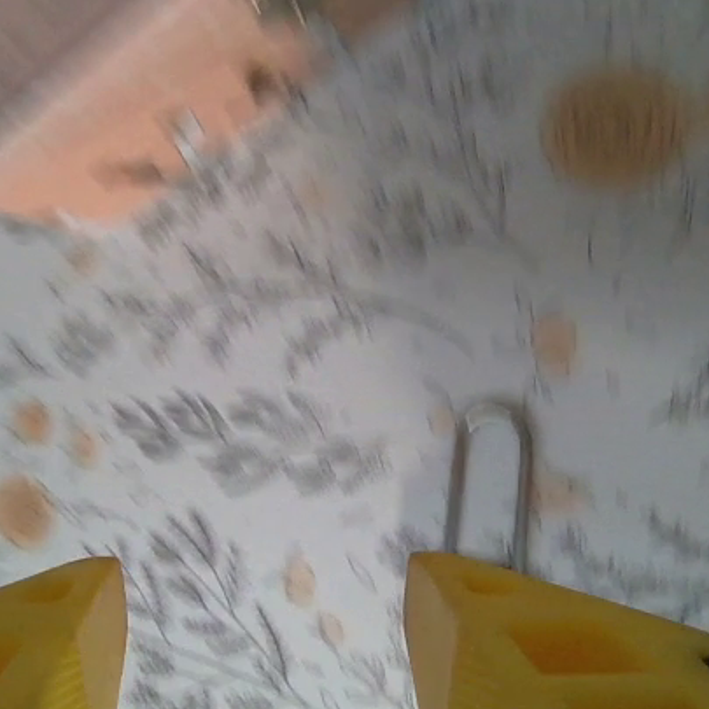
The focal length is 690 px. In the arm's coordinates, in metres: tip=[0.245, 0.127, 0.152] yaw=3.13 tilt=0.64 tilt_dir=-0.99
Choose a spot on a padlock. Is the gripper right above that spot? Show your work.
Padlock: at (489, 477)
Spot straight below the gripper: (424, 467)
Offset right in the image ≈ 0.020 m
Offset up in the image ≈ -0.003 m
Image right, in the arm's axes = (cos(yaw), sin(yaw)) = (cos(3.13), sin(3.13)) = (-1.000, 0.012)
Image up, in the arm's axes = (-sin(yaw), cos(yaw)) = (-0.012, -1.000)
Move = offset right × image right + offset up × image up = 0.020 × (-1.000, 0.012) + (-0.003) × (-0.012, -1.000) = (-0.020, 0.003) m
Target = tip + move = (0.245, 0.127) + (-0.020, 0.003) = (0.225, 0.130) m
Length of the move = √((-0.020)² + 0.003²) = 0.02022 m
Lined up (within 0.02 m)? 0.02022 ≥ 0.02, so no
